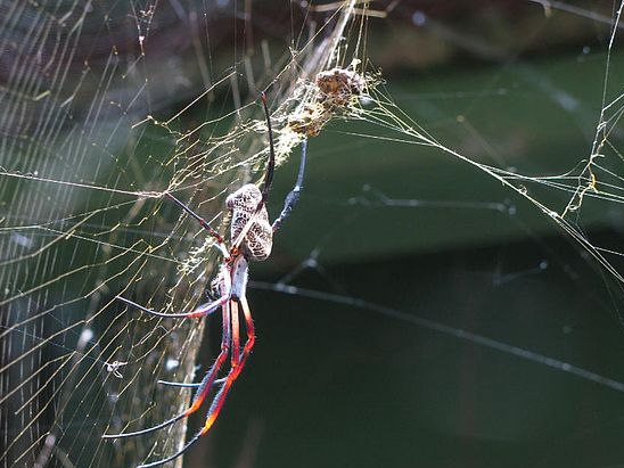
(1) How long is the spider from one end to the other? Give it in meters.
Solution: 0.095 meters.
